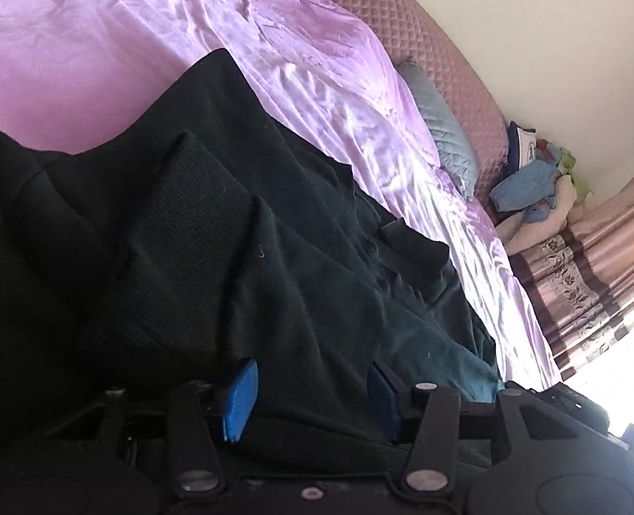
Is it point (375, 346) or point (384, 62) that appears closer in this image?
point (375, 346)

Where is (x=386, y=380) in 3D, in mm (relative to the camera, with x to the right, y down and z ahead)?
(23, 39, 120)

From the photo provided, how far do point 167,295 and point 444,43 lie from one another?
2.045 m

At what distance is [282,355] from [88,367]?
0.286 feet

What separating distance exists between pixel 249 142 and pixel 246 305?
0.463ft

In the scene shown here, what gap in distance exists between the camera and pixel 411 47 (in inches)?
63.25

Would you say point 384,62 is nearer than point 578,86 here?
Yes

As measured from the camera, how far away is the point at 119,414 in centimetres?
8.0

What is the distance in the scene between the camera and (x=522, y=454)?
6.2 cm

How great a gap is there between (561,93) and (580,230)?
33.41 inches

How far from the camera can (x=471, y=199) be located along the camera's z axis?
1.601 meters

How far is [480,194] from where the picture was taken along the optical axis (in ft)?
6.443

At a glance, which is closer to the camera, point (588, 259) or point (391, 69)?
point (391, 69)

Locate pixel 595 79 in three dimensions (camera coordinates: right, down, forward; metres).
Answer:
(1.696, -1.107, 1.754)

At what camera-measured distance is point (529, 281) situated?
1815 millimetres

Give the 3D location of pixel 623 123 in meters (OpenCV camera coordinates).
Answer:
(2.020, -0.908, 1.871)

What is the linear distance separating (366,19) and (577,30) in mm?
1317

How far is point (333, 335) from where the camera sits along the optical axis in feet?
0.696

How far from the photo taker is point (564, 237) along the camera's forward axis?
5.895ft

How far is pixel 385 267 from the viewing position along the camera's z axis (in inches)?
13.43

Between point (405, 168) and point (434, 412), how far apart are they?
631 millimetres

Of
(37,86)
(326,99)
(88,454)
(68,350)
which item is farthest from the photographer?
(326,99)

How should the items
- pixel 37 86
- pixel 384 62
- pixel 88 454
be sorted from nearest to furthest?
pixel 88 454, pixel 37 86, pixel 384 62
